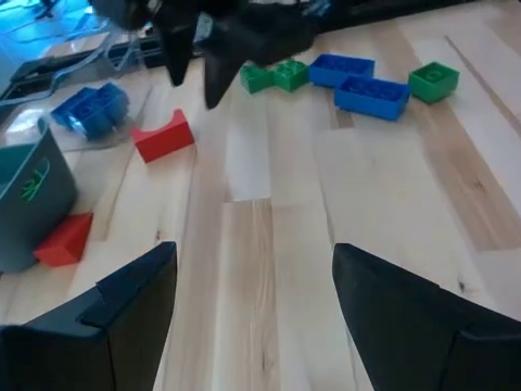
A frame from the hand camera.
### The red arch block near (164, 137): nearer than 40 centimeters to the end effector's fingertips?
yes

